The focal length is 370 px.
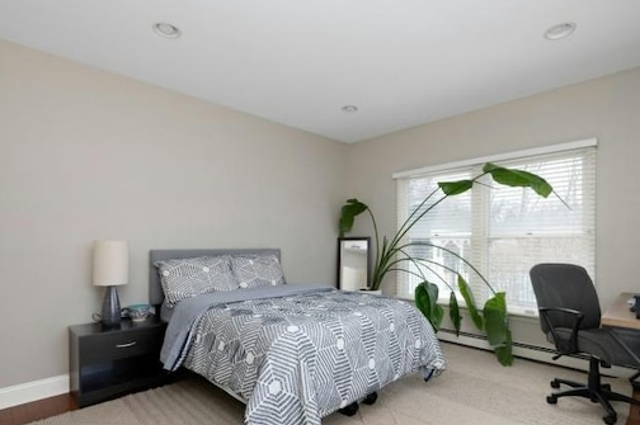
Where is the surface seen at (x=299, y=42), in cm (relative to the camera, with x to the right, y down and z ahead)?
(-15, -120, 271)

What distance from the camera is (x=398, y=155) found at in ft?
15.3

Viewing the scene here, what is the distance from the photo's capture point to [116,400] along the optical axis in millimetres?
2600

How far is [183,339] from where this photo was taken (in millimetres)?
2592

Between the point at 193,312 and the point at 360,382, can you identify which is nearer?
the point at 360,382

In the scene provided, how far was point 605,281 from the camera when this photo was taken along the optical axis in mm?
3041

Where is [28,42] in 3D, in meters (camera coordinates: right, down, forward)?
(-2.08, -1.20, 2.77)

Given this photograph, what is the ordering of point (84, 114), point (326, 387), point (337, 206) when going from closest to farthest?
point (326, 387)
point (84, 114)
point (337, 206)

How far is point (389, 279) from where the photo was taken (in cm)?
468

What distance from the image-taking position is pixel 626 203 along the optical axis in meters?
2.97

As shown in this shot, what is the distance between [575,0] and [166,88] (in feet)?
10.4

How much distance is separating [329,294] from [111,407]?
5.85 ft

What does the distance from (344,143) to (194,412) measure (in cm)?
386

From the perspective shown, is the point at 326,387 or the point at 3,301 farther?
the point at 3,301

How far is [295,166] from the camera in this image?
460 centimetres

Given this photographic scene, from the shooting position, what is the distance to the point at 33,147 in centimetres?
280

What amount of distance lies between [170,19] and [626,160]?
11.8 ft

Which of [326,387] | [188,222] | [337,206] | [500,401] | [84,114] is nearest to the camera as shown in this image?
[326,387]

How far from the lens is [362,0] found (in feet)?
7.39

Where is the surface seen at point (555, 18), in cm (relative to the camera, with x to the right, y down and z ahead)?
(148, -121, 236)

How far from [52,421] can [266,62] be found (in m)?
2.88

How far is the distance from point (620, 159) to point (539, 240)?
92 centimetres

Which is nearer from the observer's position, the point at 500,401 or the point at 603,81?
the point at 500,401
